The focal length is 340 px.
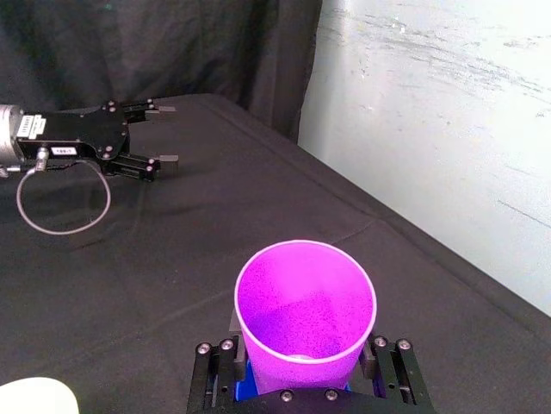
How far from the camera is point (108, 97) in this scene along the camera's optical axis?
738mm

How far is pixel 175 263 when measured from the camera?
1.214 ft

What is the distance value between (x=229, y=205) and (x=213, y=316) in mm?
180

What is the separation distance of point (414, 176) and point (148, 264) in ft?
1.946

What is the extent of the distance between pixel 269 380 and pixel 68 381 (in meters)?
0.205

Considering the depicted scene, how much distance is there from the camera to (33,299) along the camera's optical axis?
0.320 meters

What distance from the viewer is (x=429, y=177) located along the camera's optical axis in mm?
710

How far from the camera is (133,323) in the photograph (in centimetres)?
30.7

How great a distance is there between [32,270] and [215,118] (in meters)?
0.455

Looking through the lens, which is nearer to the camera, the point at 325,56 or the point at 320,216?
the point at 320,216

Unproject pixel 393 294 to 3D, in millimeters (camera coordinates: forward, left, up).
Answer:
(352, -120, -85)

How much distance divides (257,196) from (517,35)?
0.464 meters

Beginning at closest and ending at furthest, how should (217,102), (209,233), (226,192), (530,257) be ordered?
(209,233) < (226,192) < (530,257) < (217,102)

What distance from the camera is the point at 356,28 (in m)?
0.769

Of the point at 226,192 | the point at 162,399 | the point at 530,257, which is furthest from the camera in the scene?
the point at 530,257

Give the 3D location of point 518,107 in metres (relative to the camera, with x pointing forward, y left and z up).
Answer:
(0.534, -0.381, 0.167)

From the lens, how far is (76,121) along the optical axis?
13.59 inches

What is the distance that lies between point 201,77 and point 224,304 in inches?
24.72

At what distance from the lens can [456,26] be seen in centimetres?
58.4

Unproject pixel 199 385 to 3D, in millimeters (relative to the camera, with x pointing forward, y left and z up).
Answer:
(140, 33, -72)

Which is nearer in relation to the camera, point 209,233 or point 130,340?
point 130,340

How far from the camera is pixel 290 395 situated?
11.8cm
